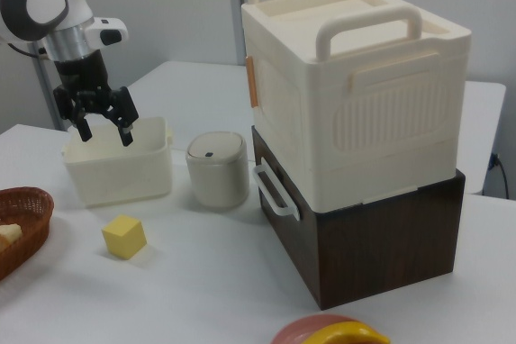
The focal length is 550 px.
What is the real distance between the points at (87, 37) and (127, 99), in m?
0.12
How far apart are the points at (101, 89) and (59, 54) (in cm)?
8.6
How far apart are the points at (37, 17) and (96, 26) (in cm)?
11.9
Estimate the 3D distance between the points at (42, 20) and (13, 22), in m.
0.04
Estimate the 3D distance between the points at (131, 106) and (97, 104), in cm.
5.4
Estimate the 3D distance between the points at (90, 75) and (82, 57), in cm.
3.0
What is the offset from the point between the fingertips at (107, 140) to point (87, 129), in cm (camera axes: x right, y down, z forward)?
-3.9, -2.2, 1.5
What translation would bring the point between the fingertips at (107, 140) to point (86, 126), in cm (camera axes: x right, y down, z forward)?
-4.0, -2.7, 1.2
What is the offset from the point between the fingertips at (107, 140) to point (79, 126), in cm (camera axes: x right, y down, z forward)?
-4.8, -2.5, -0.4
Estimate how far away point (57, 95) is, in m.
0.93
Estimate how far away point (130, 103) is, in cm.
89.9
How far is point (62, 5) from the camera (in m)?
0.76
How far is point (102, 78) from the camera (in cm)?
88.1
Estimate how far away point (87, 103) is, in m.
0.92
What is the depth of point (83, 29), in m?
0.82
